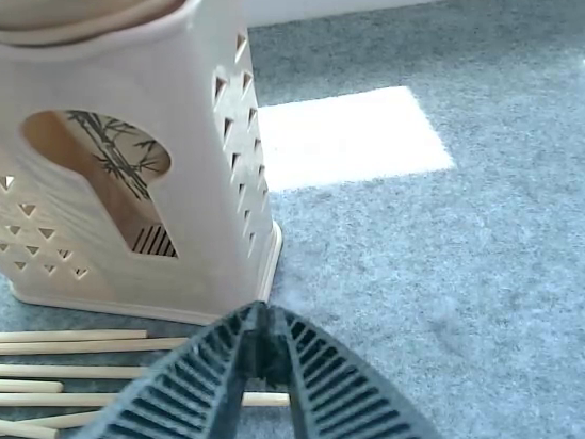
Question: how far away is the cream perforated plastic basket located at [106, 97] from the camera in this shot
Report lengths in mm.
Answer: approx. 134 millimetres

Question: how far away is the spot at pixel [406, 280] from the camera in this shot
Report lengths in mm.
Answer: approx. 252 millimetres

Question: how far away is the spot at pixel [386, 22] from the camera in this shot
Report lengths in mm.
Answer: approx. 417 millimetres

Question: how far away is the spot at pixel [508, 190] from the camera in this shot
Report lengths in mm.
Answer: approx. 287 millimetres

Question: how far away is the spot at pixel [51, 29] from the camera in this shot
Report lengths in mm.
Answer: approx. 119 millimetres

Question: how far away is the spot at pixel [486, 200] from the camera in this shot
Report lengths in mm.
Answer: approx. 283 millimetres

